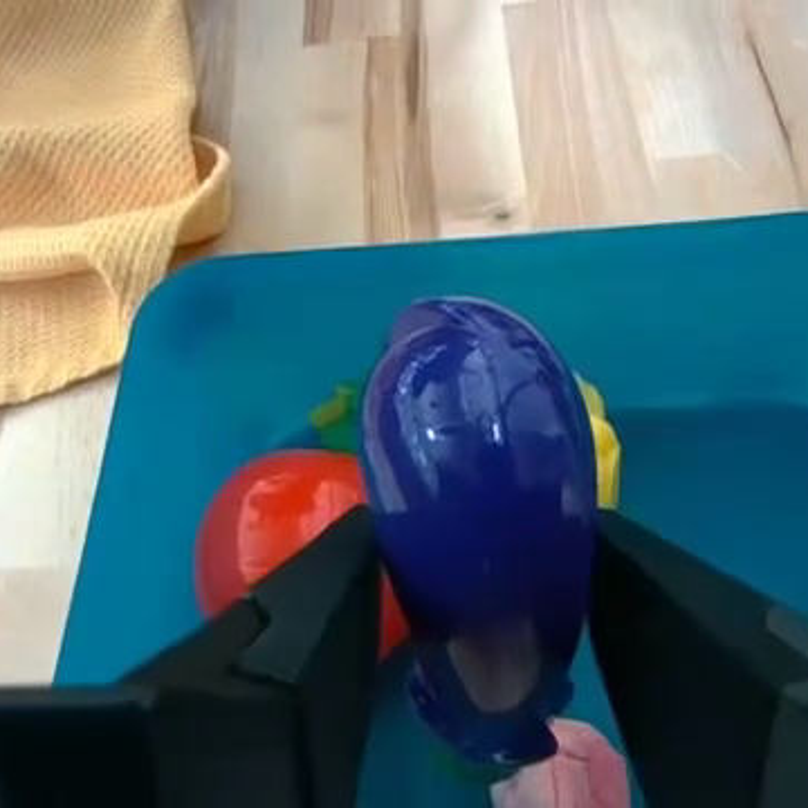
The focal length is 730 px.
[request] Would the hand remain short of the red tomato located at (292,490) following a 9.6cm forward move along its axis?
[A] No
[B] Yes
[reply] [A] No
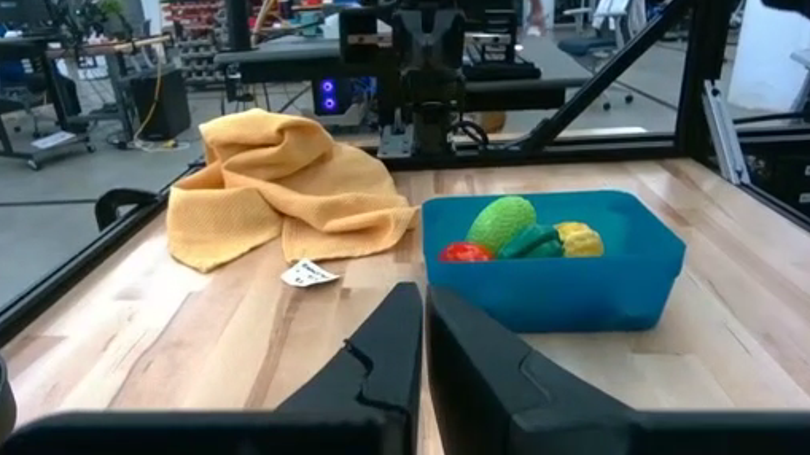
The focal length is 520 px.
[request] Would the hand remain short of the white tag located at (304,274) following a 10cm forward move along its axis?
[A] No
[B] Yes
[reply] [B] Yes
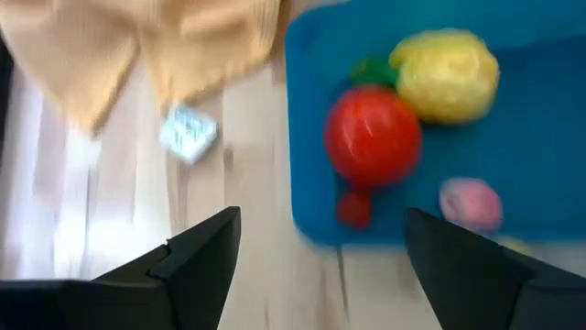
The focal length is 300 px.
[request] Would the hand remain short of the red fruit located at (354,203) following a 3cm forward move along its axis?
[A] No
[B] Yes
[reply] [B] Yes
